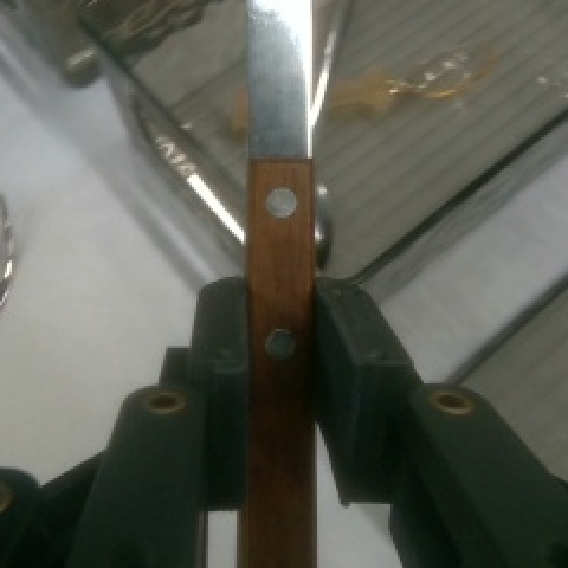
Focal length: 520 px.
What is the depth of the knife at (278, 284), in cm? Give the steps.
True size ~ 1.1 cm
Edge pixels: (249, 284), (313, 284)
Size in pixels = 313 - 249 = 64 px
Depth = focal length * true size / size in pixels = 520 * 1.1 / 64 = 8.9 cm
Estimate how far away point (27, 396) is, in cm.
22.0
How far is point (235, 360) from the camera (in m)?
0.072
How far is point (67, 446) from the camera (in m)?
0.211
